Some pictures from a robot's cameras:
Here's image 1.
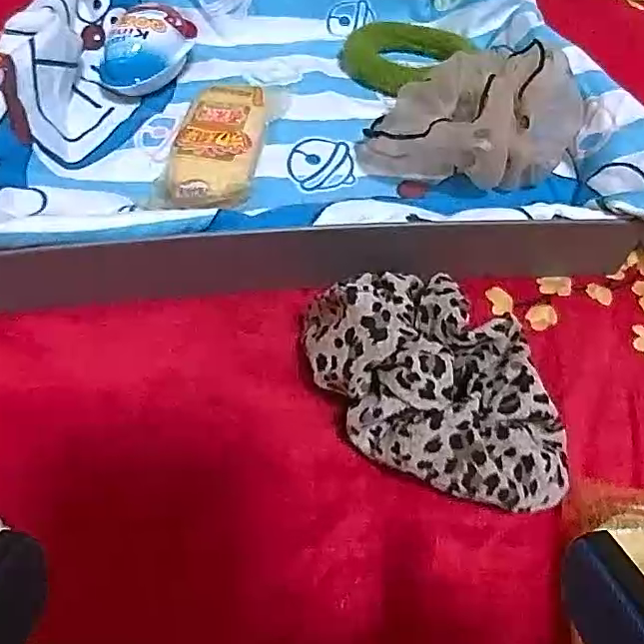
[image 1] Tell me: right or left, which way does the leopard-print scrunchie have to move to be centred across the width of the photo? left
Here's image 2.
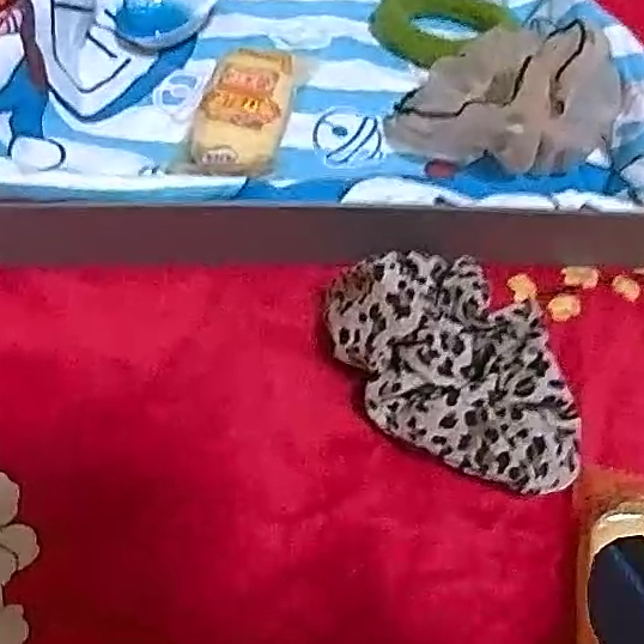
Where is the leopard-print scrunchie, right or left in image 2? right
